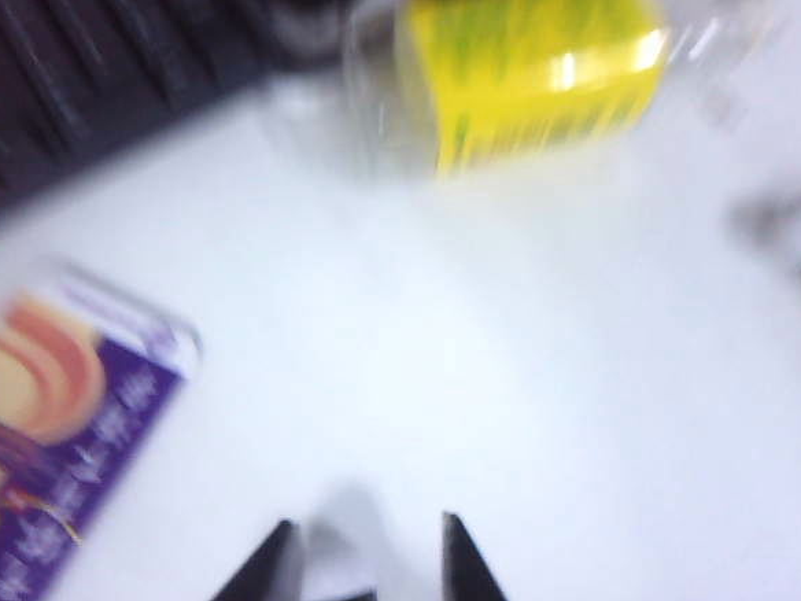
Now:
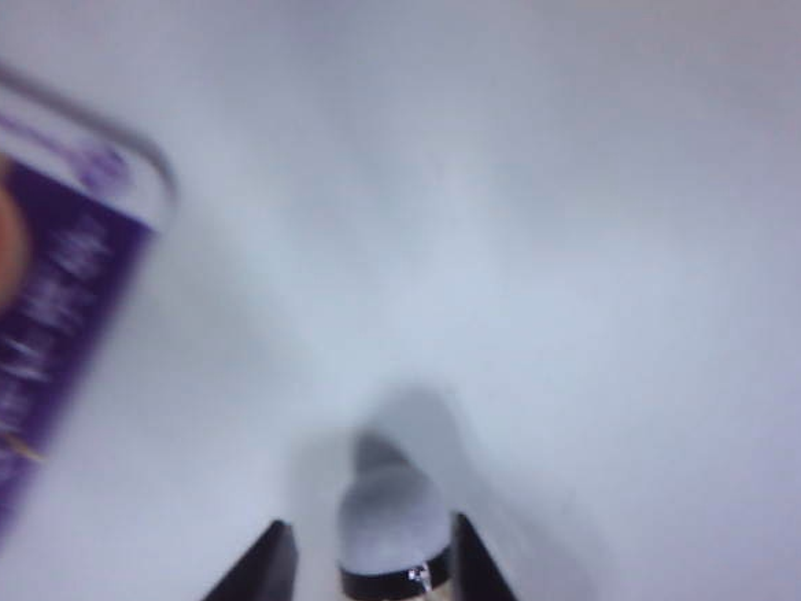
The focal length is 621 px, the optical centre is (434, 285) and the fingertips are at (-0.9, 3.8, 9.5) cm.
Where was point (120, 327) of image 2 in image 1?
[152, 446]
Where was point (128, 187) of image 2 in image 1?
[174, 352]
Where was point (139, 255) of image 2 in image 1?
[174, 395]
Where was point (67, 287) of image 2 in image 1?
[124, 416]
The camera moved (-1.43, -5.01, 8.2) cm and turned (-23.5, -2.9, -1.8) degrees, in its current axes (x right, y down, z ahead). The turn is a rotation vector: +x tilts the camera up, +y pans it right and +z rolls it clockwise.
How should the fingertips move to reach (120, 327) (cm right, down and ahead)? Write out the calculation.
Match in image 1: (152, 446)
Lens distortion: small
Without the rotation = (152, 446) rotated by (23.5, 2.9, 1.8) degrees = (193, 178)
Disparity in y = 178 - 327 = -149 px
Pixels from centre = 178 - 285 = -107 px
Depth = (focal length · move down - pixels from centre · move ahead) / disparity = (621 · (-5.01) - (-107) · 8.2) / (-149) = (-3111.21 - (-877.4)) / (-149) = -2233.81 / (-149) = 15.0 cm
Right of the camera = (x - centre x) · depth / focal length = (120 - 434) · 15.0 / 621 = -7.6 cm
Down from the camera = (y - centre y) · depth / focal length = (327 - 285) · 15.0 / 621 = 1.0 cm
Offset = (right, down, depth) - fingertips = (-7.6, 1.0, 15.0) - (-0.9, 3.8, 9.5) = (-6.7, -2.8, 5.5) cm
If I closed now, would that point be between the fingertips? no
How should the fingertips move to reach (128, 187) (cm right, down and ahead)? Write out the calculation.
Match in image 1: (174, 352)
Lens distortion: small
Without the rotation = (174, 352) rotated by (23.5, 2.9, 1.8) degrees = (202, 84)
Disparity in y = 84 - 187 = -103 px
Pixels from centre = 84 - 285 = -201 px
Depth = (focal length · move down - pixels from centre · move ahead) / disparity = (621 · (-5.01) - (-201) · 8.2) / (-103) = (-3111.21 - (-1648.2)) / (-103) = -1463.01 / (-103) = 14.2 cm
Right of the camera = (x - centre x) · depth / focal length = (128 - 434) · 14.2 / 621 = -7.0 cm
Down from the camera = (y - centre y) · depth / focal length = (187 - 285) · 14.2 / 621 = -2.2 cm
Offset = (right, down, depth) - fingertips = (-7.0, -2.2, 14.2) - (-0.9, 3.8, 9.5) = (-6.1, -6.0, 4.7) cm
If I closed now, would that point be between the fingertips? no
